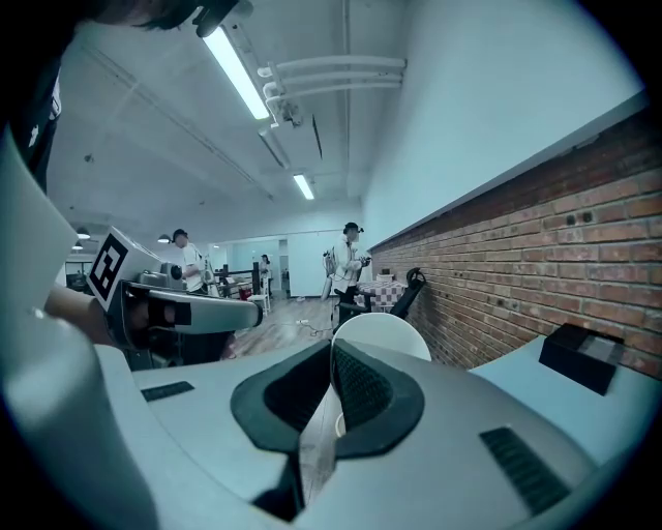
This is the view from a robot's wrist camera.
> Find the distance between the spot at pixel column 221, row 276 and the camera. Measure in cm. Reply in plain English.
From the viewpoint of this photo, the spot at pixel column 221, row 276 is 322.8 centimeters away.
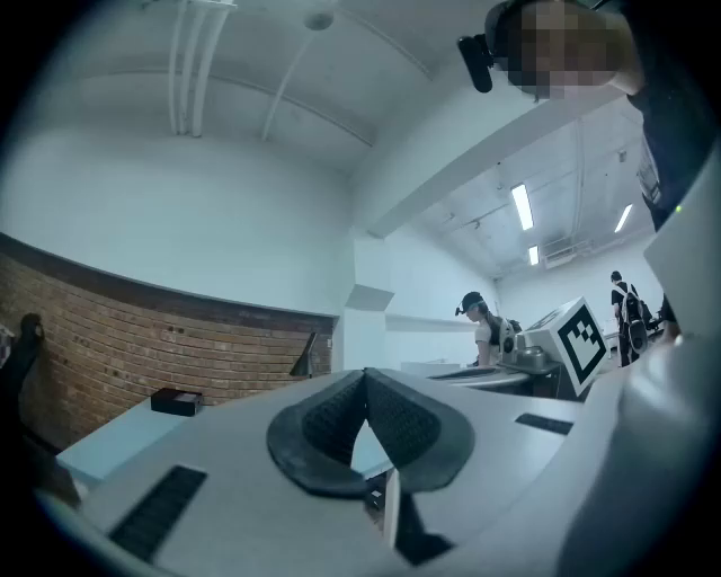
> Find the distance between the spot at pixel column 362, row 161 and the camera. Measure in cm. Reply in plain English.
From the viewpoint of this photo, the spot at pixel column 362, row 161 is 170.2 centimeters away.
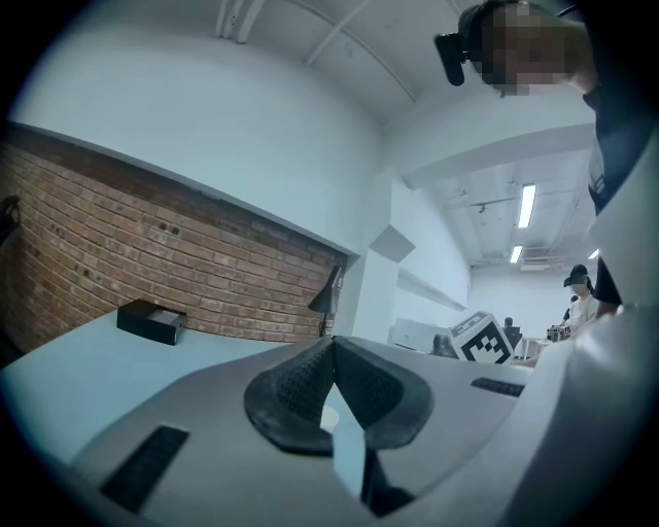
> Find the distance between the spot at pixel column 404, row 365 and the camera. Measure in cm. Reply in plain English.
From the viewpoint of this photo, the spot at pixel column 404, row 365 is 6.0 centimeters away.
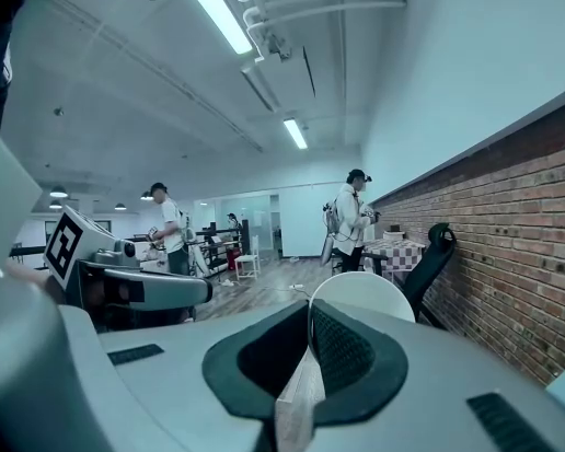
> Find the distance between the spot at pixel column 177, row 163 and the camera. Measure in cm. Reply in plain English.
From the viewpoint of this photo, the spot at pixel column 177, row 163 is 508.6 centimeters away.
